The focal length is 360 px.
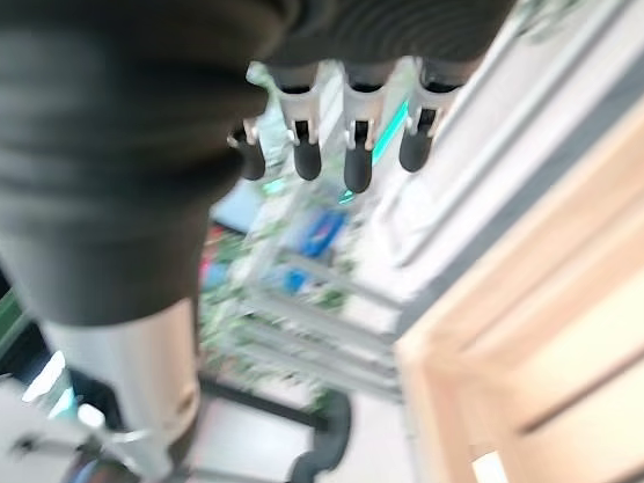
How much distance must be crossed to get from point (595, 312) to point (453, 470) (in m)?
0.211

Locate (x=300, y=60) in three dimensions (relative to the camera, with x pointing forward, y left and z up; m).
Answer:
(0.084, 0.005, 0.040)

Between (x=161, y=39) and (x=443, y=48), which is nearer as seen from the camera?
(x=161, y=39)

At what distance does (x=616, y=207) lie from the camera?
0.327 m

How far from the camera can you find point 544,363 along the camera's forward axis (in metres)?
0.392

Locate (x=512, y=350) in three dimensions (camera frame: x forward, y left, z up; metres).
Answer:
(0.407, -0.210, -0.121)

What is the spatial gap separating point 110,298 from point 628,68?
74.7 cm

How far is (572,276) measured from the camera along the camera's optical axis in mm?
360

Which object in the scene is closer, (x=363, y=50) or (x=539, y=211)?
(x=363, y=50)

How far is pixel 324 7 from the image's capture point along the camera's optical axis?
0.211 ft

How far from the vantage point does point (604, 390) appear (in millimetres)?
335

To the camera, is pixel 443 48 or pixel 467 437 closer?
pixel 443 48

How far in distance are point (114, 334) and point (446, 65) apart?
0.106 metres

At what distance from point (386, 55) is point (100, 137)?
6.3 cm

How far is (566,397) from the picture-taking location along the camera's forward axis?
359 millimetres

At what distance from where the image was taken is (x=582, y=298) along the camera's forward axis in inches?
14.62

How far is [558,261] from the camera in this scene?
0.353 m

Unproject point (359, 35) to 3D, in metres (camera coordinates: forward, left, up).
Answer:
(0.077, -0.008, 0.042)

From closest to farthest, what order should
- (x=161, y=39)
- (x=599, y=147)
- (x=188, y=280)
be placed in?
(x=161, y=39) < (x=188, y=280) < (x=599, y=147)

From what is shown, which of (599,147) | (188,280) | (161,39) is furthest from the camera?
(599,147)

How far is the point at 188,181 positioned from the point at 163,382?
0.155 feet

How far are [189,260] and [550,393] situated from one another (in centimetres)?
42.6

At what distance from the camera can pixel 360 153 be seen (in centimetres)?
17.6
